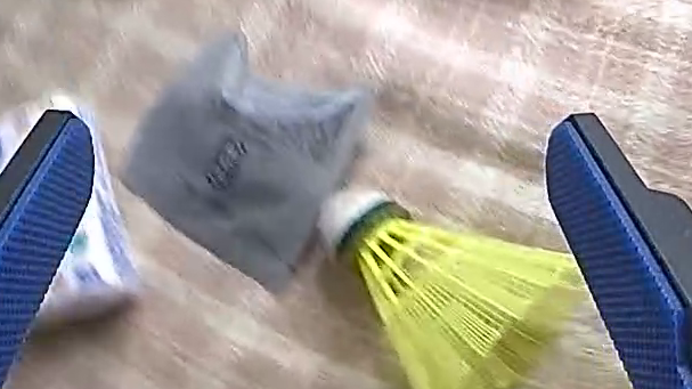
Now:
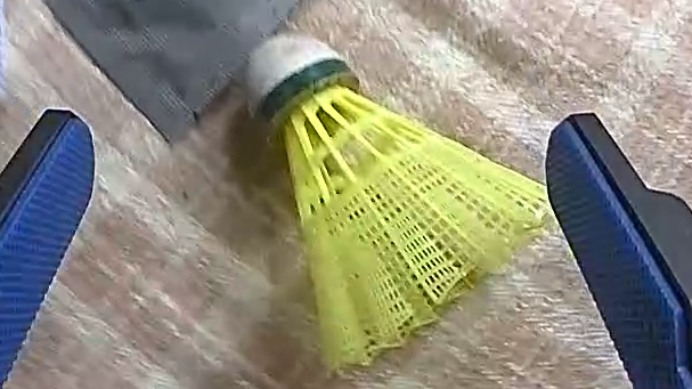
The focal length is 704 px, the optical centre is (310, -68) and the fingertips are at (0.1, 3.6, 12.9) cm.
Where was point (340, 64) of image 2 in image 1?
[388, 202]
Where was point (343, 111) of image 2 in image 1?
[396, 237]
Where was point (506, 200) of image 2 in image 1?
[550, 273]
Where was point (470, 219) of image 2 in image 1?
[512, 292]
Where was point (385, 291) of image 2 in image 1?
[454, 363]
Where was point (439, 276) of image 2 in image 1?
[496, 342]
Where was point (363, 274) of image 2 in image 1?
[433, 354]
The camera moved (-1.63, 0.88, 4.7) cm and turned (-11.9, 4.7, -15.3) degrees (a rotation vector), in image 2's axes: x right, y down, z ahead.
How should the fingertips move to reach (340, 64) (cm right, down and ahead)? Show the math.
Same point in image 1: (388, 202)
Lens distortion: noticeable, but triangulation still works here
Without the rotation = (388, 202) rotated by (11.9, -4.7, 15.3) degrees = (277, 48)
Shift in x = 277 - 340 = -63 px
Pixels from centre = 277 - 310 = -33 px
Depth = (focal length * move right - pixels from centre * move ahead) / shift = (704 * (-1.63) - (-33) * 4.7) / (-63) = (-1147.52 - (-155.1)) / (-63) = -992.42 / (-63) = 15.8 cm
Right of the camera = (x - centre x) * depth / focal length = (340 - 310) * 15.8 / 704 = 0.7 cm
Down from the camera = (y - centre y) * depth / focal length = (64 - (-68)) * 15.8 / 704 = 3.0 cm
Offset = (right, down, depth) - fingertips = (0.7, 3.0, 15.8) - (0.1, 3.6, 12.9) = (0.6, -0.6, 2.9) cm
Between the fingers? no
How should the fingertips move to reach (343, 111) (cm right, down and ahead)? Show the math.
Same point in image 1: (396, 237)
Lens distortion: noticeable, but triangulation still works here
Without the rotation = (396, 237) rotated by (11.9, -4.7, 15.3) degrees = (276, 80)
Shift in x = 276 - 343 = -67 px
Pixels from centre = 276 - 310 = -34 px
Depth = (focal length * move right - pixels from centre * move ahead) / shift = (704 * (-1.63) - (-34) * 4.7) / (-67) = (-1147.52 - (-159.8)) / (-67) = -987.72 / (-67) = 14.7 cm
Right of the camera = (x - centre x) * depth / focal length = (343 - 310) * 14.7 / 704 = 0.7 cm
Down from the camera = (y - centre y) * depth / focal length = (111 - (-68)) * 14.7 / 704 = 3.7 cm
Offset = (right, down, depth) - fingertips = (0.7, 3.7, 14.7) - (0.1, 3.6, 12.9) = (0.6, 0.1, 1.8) cm
Between the fingers? no
